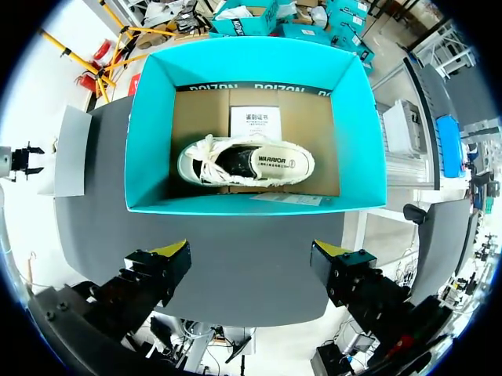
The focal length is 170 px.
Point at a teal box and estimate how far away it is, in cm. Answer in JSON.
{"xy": [339, 77], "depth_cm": 26.5}
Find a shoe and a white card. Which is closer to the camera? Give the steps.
Shoe: pixel (253, 160), depth ≈ 25.2 cm
White card: pixel (249, 121), depth ≈ 34.7 cm
Comparison: 25.2 < 34.7
Closer to the camera: shoe
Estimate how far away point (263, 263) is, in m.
0.351
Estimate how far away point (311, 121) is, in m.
0.342
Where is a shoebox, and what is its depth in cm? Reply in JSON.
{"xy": [185, 98], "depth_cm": 34.0}
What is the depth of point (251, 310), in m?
0.353
